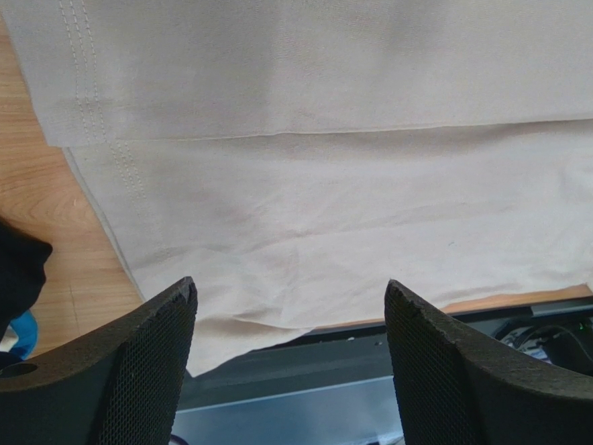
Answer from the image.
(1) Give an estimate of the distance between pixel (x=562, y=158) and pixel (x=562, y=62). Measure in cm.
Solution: 8.2 cm
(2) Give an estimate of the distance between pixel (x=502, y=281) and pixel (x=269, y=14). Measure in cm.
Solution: 34.1 cm
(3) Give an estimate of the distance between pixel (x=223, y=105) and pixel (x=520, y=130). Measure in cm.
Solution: 16.6 cm
